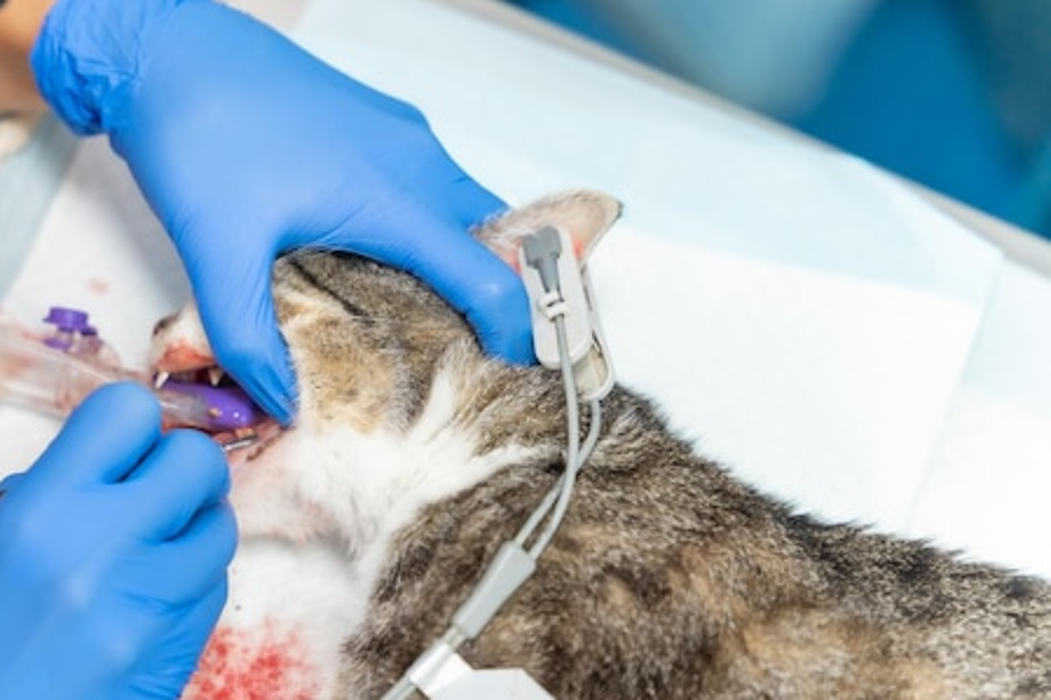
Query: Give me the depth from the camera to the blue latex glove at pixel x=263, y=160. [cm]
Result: 58.2 cm
